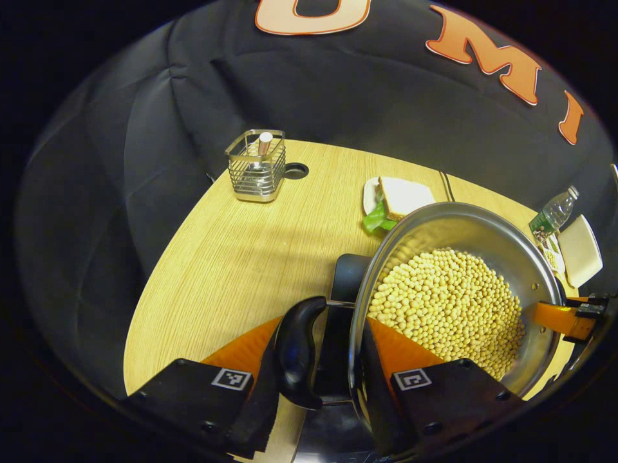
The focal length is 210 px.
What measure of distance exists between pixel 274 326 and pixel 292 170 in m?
0.357

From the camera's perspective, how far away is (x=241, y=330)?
0.215 metres

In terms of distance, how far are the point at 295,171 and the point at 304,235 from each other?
0.179 m

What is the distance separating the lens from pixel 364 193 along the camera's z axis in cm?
36.1

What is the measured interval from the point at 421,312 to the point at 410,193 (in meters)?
0.254

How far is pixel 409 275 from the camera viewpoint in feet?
0.596

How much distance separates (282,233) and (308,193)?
0.107 m

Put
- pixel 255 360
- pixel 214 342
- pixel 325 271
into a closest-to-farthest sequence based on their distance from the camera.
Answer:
pixel 255 360, pixel 214 342, pixel 325 271

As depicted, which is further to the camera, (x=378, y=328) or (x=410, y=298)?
(x=410, y=298)

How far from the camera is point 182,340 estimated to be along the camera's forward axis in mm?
194

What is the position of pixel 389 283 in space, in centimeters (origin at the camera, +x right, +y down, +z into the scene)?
(7.5, 5.6, 17.4)

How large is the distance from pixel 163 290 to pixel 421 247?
34.8 centimetres

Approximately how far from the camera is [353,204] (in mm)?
360

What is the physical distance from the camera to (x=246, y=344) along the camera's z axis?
98 millimetres

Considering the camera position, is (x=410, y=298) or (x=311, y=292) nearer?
(x=410, y=298)

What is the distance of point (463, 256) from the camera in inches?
7.84

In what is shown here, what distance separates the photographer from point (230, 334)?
0.210 meters

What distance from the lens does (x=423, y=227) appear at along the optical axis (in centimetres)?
17.3

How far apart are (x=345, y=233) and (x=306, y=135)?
34.3 centimetres

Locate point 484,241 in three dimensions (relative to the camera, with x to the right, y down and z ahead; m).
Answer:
(0.220, 0.014, 0.187)

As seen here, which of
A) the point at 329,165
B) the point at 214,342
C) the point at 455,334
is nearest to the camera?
the point at 455,334

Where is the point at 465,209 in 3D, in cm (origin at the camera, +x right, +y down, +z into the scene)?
(16.7, -2.8, 17.1)
